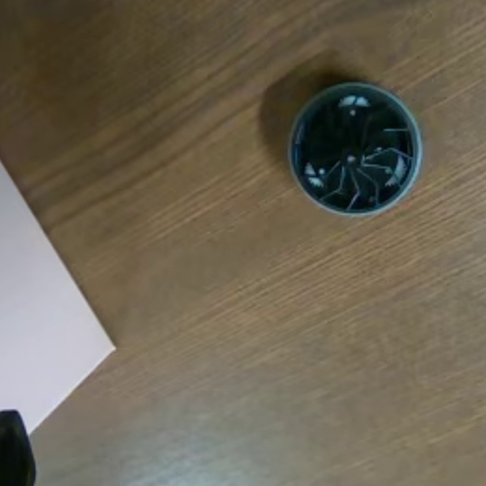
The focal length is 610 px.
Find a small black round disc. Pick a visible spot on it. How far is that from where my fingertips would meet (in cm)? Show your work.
Where the fingertips would meet: pixel (320, 446), depth ≈ 9.5 cm
Small black round disc: pixel (356, 148), depth ≈ 23.8 cm
Forward = object depth - fingertip depth = 23.8 - 9.5 = 14.3 cm
Right of the fingertips ≈ 1.4 cm
Down from the fingertips ≈ -6.4 cm
Distance = sqrt(forward^2 + right^2 + down^2) = sqrt(14.3^2 + 1.4^2 + (-6.4)^2) = 15.7 cm
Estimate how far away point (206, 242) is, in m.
0.282
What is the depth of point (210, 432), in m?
0.312
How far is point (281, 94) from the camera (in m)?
0.259
